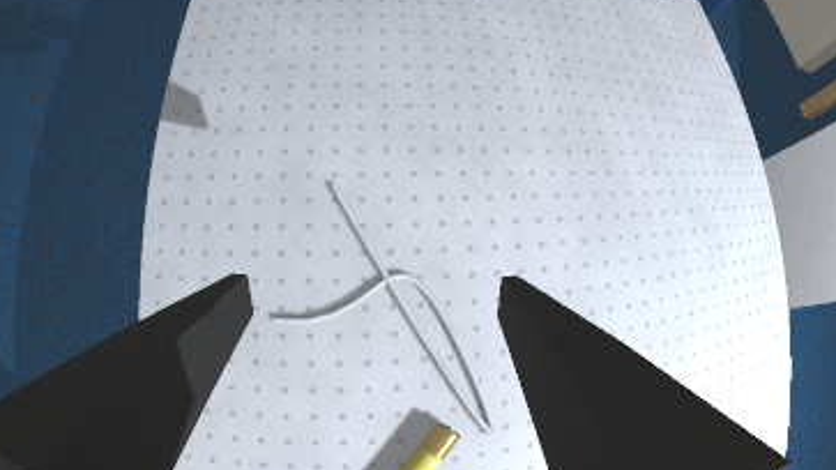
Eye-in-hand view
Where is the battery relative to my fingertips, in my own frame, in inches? Right: 0.9 inches, down: 5.9 inches, forward: 1.8 inches.
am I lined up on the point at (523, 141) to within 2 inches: No.
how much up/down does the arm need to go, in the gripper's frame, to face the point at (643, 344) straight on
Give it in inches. Down: 4.4 inches.
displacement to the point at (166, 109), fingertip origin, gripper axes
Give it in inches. Left: 7.0 inches, up: 2.5 inches, forward: 6.6 inches.
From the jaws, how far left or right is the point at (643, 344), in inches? Right: 7.9 inches.
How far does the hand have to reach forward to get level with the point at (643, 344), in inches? Approximately 4.3 inches.
